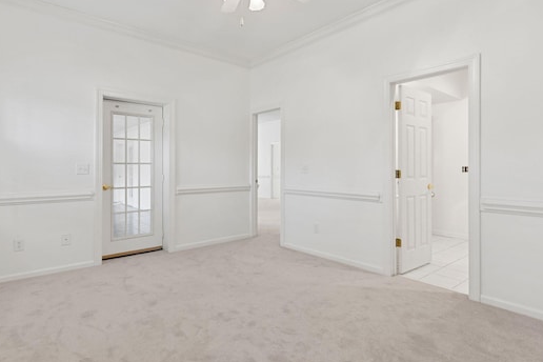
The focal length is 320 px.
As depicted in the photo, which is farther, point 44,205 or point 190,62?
point 190,62

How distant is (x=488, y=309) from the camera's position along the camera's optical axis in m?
2.58

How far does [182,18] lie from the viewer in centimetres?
349

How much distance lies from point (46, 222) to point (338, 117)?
11.2 ft

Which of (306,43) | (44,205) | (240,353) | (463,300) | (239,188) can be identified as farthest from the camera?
(239,188)

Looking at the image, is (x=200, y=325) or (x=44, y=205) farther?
(x=44, y=205)

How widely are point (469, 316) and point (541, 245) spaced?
74 cm

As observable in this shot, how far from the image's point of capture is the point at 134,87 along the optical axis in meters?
3.84

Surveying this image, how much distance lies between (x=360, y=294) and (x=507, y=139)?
1.74 m

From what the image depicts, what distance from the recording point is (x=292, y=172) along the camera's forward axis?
14.3ft

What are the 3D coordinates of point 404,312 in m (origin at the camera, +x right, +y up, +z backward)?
(1.03, -1.02, -2.53)

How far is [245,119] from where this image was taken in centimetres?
497

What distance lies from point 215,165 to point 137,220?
1.31m

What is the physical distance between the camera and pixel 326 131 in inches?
153

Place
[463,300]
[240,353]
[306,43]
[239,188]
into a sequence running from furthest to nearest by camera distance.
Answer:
1. [239,188]
2. [306,43]
3. [463,300]
4. [240,353]

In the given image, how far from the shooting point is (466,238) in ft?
17.0

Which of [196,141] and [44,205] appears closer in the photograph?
[44,205]

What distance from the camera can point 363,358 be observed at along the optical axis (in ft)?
6.29

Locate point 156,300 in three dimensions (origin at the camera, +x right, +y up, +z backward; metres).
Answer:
(-0.98, -1.01, -2.70)

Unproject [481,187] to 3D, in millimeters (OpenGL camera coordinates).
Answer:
(1728, -53, -2665)

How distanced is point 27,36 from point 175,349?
335 centimetres

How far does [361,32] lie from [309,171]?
1.72m

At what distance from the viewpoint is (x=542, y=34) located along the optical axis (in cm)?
235
